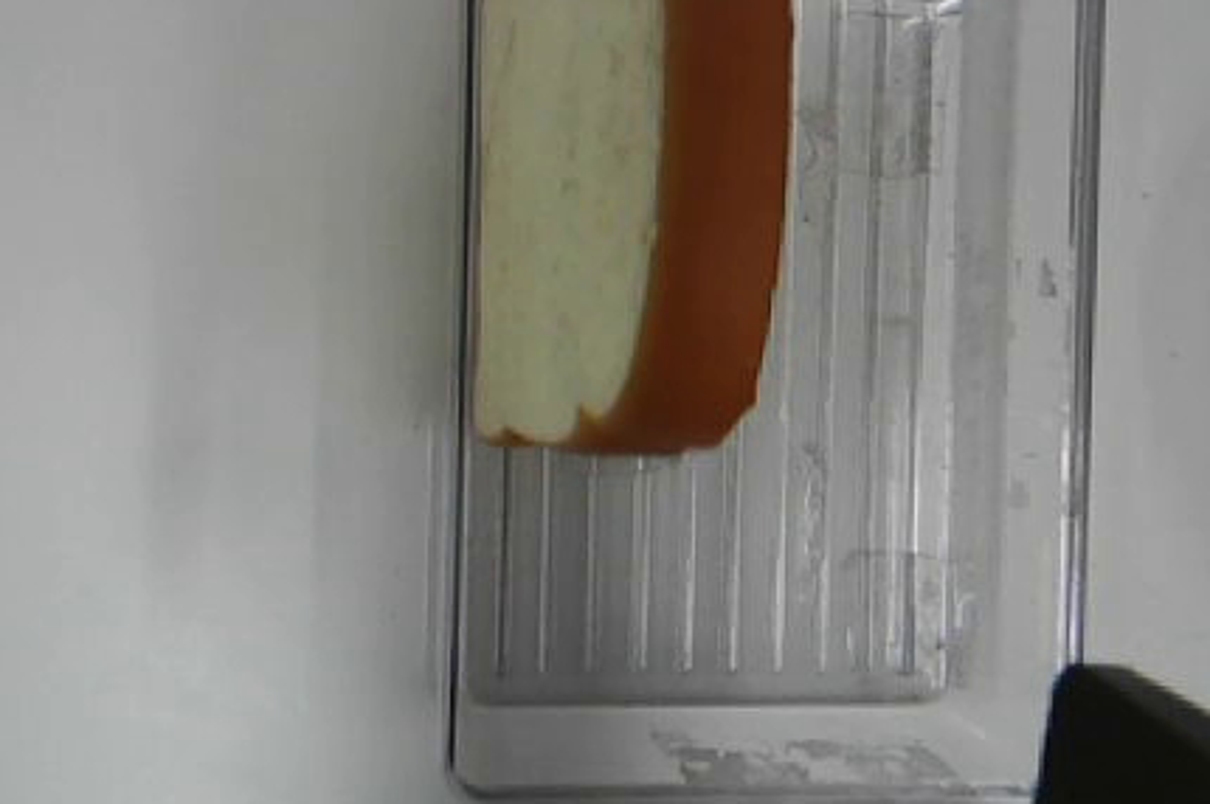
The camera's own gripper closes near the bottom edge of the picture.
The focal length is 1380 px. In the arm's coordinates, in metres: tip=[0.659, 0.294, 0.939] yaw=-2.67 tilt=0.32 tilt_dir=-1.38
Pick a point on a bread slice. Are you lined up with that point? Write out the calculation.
Bread slice: pixel (637, 26)
Spot straight below the gripper: (386, 489)
Gap right in the image ≈ 0.030 m
Gap up in the image ≈ 0.083 m
Image right, in the arm's axes = (cos(yaw), sin(yaw)) = (cos(-2.67), sin(-2.67)) = (-0.891, -0.454)
Image up, in the arm's axes = (-sin(yaw), cos(yaw)) = (0.454, -0.891)
Move = gap right × image right + gap up × image up = 0.030 × (-0.891, -0.454) + 0.083 × (0.454, -0.891) = (0.011, -0.088) m
New position = tip + move = (0.659, 0.294) + (0.011, -0.088) = (0.670, 0.206) m
Distance to move = √(0.011² + (-0.088)²) = 0.089 m
Lined up (within 0.02 m)? 0.089 ≥ 0.02, so no
